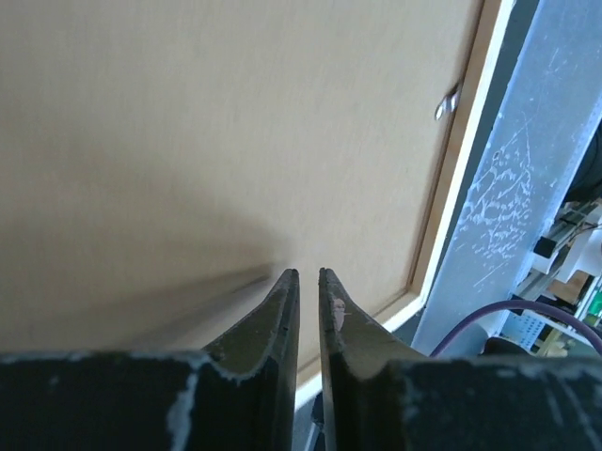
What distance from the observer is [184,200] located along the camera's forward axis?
0.386 ft

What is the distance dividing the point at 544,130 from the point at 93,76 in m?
0.404

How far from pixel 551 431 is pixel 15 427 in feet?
0.130

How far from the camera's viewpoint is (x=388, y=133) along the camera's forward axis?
0.177 m

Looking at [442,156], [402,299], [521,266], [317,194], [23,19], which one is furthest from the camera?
[521,266]

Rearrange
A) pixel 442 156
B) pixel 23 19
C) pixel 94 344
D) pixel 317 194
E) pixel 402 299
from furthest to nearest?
pixel 402 299, pixel 442 156, pixel 317 194, pixel 94 344, pixel 23 19

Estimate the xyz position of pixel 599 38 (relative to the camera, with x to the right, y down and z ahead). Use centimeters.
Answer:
(29.3, -18.4, 38.6)

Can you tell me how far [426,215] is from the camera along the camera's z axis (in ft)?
0.775

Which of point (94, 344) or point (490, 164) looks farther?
point (490, 164)

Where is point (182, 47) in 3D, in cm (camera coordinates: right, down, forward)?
(-2.9, -4.3, 9.9)

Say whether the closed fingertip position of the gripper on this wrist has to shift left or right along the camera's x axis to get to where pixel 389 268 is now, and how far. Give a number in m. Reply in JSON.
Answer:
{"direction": "right", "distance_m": 0.048}

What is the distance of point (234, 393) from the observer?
0.140ft

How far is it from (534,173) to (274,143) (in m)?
0.380

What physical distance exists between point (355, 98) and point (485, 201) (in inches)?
8.97

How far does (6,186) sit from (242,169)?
61 mm

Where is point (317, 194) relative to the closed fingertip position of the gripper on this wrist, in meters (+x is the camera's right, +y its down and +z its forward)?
(0.004, -0.031, 0.010)

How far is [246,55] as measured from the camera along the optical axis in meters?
0.112

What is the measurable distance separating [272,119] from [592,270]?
2.904 ft

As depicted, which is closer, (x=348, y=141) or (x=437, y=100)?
(x=348, y=141)

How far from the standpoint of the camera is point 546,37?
282mm

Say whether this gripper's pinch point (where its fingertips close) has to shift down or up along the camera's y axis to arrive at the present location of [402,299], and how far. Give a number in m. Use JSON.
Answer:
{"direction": "down", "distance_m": 0.028}

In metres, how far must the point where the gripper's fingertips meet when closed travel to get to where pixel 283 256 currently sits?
0.015

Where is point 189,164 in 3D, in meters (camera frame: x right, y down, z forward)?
(-0.031, -0.017, 0.114)

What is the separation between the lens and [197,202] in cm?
12.1

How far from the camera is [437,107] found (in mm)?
198

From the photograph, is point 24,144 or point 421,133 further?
point 421,133

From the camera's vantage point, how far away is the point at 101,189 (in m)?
0.100
